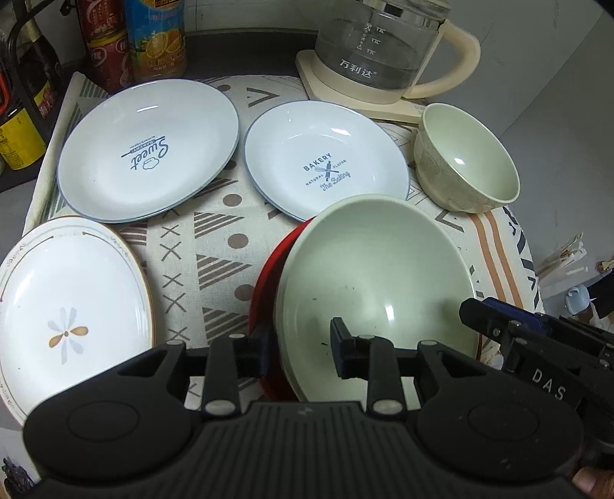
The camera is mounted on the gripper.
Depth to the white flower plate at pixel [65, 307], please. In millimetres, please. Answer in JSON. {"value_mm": 193}
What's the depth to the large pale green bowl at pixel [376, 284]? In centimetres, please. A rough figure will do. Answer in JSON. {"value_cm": 21}
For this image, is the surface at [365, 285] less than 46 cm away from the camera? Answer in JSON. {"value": true}
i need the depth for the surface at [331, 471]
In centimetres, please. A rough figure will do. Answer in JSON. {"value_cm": 4}
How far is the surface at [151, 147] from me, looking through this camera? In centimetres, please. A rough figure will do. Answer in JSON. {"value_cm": 28}
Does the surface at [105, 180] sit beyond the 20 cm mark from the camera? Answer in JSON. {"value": true}
